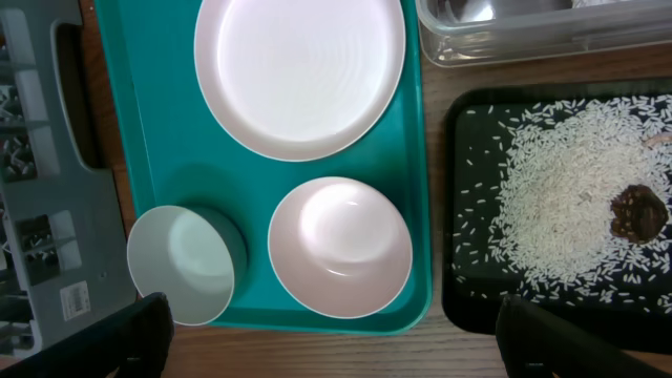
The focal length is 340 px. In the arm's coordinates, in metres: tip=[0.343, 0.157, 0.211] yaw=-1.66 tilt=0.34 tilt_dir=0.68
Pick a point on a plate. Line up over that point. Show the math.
Plate: at (299, 58)
Spot straight below the gripper: (393, 184)
Error right in the image ≈ -0.085 m
Error up in the image ≈ 0.108 m
Image right, in the arm's axes = (cos(yaw), sin(yaw)) = (cos(-1.66), sin(-1.66)) = (-0.089, -0.996)
Image up, in the arm's axes = (-sin(yaw), cos(yaw)) = (0.996, -0.089)
Move = error right × image right + error up × image up = -0.085 × (-0.089, -0.996) + 0.108 × (0.996, -0.089) = (0.115, 0.075) m
New position = tip + move = (0.343, 0.157) + (0.115, 0.075) = (0.458, 0.232) m
Length of the move = √(0.115² + 0.075²) = 0.137 m
Lined up to begin with (within 0.02 m)? 0.137 ≥ 0.02, so no
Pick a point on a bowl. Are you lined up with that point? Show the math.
Bowl: at (339, 236)
Spot straight below the gripper: (393, 184)
Error right in the image ≈ -0.045 m
Error up in the image ≈ -0.049 m
Image right, in the arm's axes = (cos(yaw), sin(yaw)) = (cos(-1.66), sin(-1.66)) = (-0.089, -0.996)
Image up, in the arm's axes = (-sin(yaw), cos(yaw)) = (0.996, -0.089)
Move = error right × image right + error up × image up = -0.045 × (-0.089, -0.996) + (-0.049) × (0.996, -0.089) = (-0.045, 0.049) m
New position = tip + move = (0.343, 0.157) + (-0.045, 0.049) = (0.298, 0.206) m
Length of the move = √((-0.045)² + 0.049²) = 0.067 m
Lined up (within 0.02 m)? 0.067 ≥ 0.02, so no
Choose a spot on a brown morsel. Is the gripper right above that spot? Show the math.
Brown morsel: at (637, 206)
Spot straight below the gripper: (393, 184)
Error right in the image ≈ 0.173 m
Error up in the image ≈ -0.004 m
Image right, in the arm's axes = (cos(yaw), sin(yaw)) = (cos(-1.66), sin(-1.66)) = (-0.089, -0.996)
Image up, in the arm's axes = (-sin(yaw), cos(yaw)) = (0.996, -0.089)
Move = error right × image right + error up × image up = 0.173 × (-0.089, -0.996) + (-0.004) × (0.996, -0.089) = (-0.019, -0.172) m
New position = tip + move = (0.343, 0.157) + (-0.019, -0.172) = (0.324, -0.015) m
Length of the move = √((-0.019)² + (-0.172)²) = 0.173 m
Lined up (within 0.02 m)? 0.173 ≥ 0.02, so no
